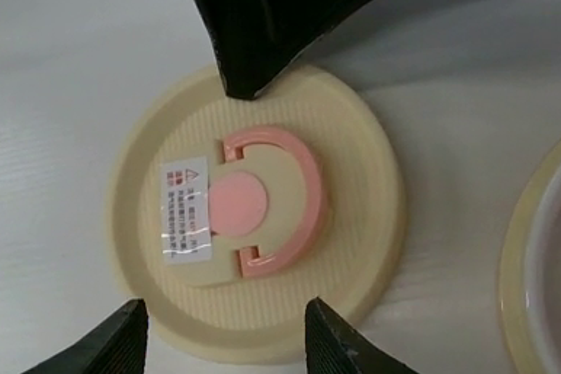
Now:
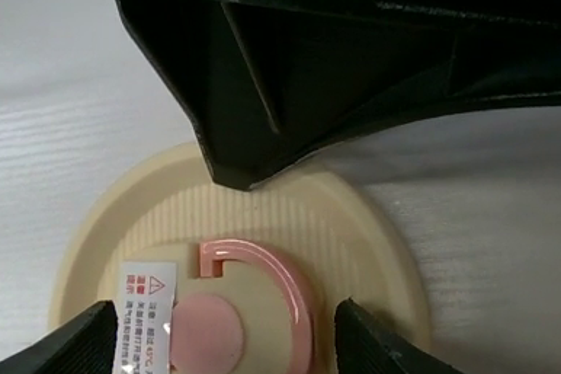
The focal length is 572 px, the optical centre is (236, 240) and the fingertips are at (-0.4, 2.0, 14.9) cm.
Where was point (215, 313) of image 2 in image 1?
[242, 184]
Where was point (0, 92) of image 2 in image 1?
[31, 58]
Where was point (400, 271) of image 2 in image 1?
[385, 142]
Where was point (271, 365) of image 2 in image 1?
[290, 215]
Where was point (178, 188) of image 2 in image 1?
[198, 106]
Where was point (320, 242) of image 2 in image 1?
[321, 126]
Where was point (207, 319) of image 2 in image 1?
[236, 190]
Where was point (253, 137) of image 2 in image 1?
[256, 48]
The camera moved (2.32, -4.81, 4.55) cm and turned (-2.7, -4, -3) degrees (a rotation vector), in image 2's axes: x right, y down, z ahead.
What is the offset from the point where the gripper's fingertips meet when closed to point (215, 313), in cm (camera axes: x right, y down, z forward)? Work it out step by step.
Same point in image 1: (242, 184)
Lens distortion: small
Corrected for the turn = (242, 184) rotated by (2.7, 4, 3) degrees = (286, 158)
Shift in y = 158 - 313 = -155 px
Pixels from centre = 158 - 240 = -82 px
Depth = (focal length * move down - pixels from centre * move ahead) / shift = (572 * (-4.81) - (-82) * 4.55) / (-155) = (-2751.32 - (-373.1)) / (-155) = -2378.22 / (-155) = 15.3 cm
Right of the camera = (x - centre x) * depth / focal length = (215 - 236) * 15.3 / 572 = -0.6 cm
Down from the camera = (y - centre y) * depth / focal length = (313 - 240) * 15.3 / 572 = 2.0 cm
From the fingertips = (right, down, depth) - fingertips = (-0.6, 2.0, 15.3) - (-0.4, 2.0, 14.9) = (-0.2, 0.0, 0.4) cm
Between the fingers? yes
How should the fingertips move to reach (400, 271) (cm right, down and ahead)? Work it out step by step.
Same point in image 1: (385, 142)
Lens distortion: small
Corrected for the turn = (385, 142) rotated by (2.7, 4, 3) degrees = (436, 121)
Shift in y = 121 - 271 = -150 px
Pixels from centre = 121 - 240 = -119 px
Depth = (focal length * move down - pixels from centre * move ahead) / shift = (572 * (-4.81) - (-119) * 4.55) / (-150) = (-2751.32 - (-541.45)) / (-150) = -2209.87 / (-150) = 14.7 cm
Right of the camera = (x - centre x) * depth / focal length = (400 - 236) * 14.7 / 572 = 4.2 cm
Down from the camera = (y - centre y) * depth / focal length = (271 - 240) * 14.7 / 572 = 0.8 cm
From the fingertips = (right, down, depth) - fingertips = (4.2, 0.8, 14.7) - (-0.4, 2.0, 14.9) = (4.6, -1.2, -0.2) cm
Between the fingers? maybe
